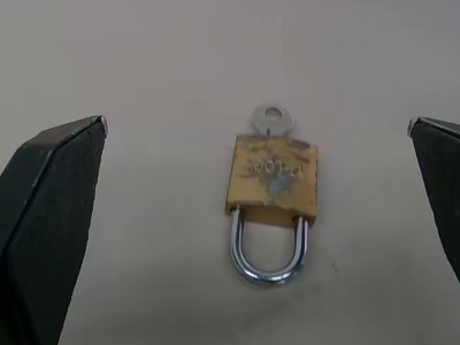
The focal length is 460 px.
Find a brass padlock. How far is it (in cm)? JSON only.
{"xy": [274, 181], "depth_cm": 12.2}
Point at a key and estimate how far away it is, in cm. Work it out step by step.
Pixel: (268, 121)
Edges: (251, 119), (292, 119)
Size in pixels = 292 − 251 = 41 px
True size ≈ 1.3 cm
Distance = focal length × true size ÷ size in pixels = 460 × 1.3 ÷ 41 = 14.6 cm
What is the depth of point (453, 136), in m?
0.09
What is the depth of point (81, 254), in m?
0.08
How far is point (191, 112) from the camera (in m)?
0.15
